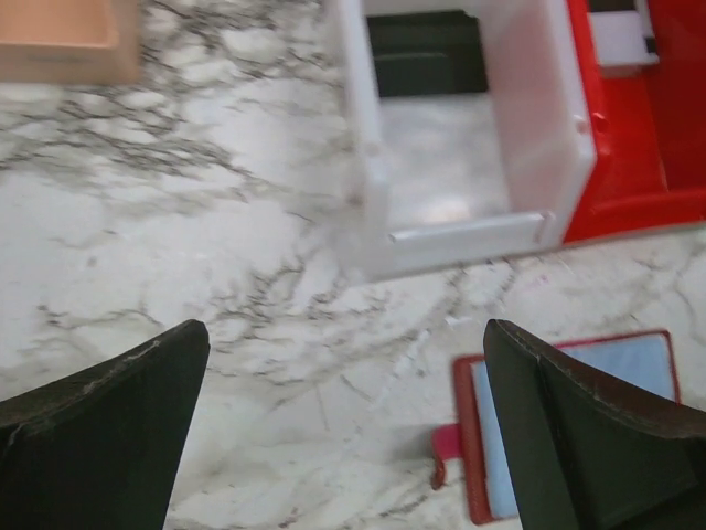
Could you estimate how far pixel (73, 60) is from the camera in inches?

10.2 in

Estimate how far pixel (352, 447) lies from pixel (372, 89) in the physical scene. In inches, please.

8.0 in

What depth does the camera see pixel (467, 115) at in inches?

12.4 in

